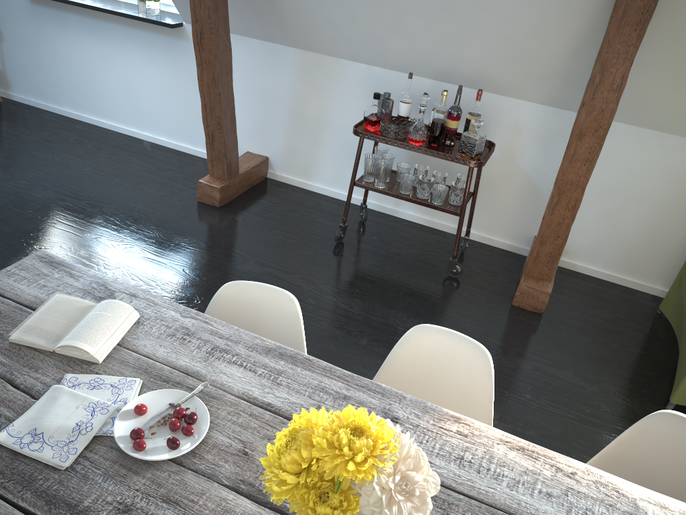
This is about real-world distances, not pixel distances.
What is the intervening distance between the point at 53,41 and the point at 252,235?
2504mm

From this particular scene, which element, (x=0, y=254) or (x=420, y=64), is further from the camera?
(x=420, y=64)

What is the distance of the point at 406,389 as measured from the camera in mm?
1805

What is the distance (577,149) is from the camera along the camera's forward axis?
9.19ft

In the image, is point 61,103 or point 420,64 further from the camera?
point 61,103

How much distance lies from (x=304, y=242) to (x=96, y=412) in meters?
2.37

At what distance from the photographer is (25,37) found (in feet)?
15.5

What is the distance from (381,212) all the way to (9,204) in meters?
2.35

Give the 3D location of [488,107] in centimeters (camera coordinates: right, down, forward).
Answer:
(86, -89, 351)

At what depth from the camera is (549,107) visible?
3.38 m

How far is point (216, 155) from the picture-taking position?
12.5ft

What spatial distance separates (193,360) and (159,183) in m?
2.80

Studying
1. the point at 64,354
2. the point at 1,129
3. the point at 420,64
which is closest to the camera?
the point at 64,354

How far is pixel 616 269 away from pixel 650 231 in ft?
1.02

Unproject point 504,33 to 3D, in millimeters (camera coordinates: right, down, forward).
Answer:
(814, -1127, 2988)

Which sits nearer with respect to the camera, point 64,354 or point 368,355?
point 64,354

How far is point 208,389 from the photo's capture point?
1.45m

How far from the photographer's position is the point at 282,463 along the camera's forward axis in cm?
95

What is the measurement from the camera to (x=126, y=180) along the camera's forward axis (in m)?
4.06

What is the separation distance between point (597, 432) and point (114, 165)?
350 centimetres

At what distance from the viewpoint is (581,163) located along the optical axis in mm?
2829

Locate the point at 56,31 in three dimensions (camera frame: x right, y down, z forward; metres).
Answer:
(-2.21, -1.74, 4.57)

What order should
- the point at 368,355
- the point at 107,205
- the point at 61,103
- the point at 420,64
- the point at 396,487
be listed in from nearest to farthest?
1. the point at 396,487
2. the point at 368,355
3. the point at 420,64
4. the point at 107,205
5. the point at 61,103
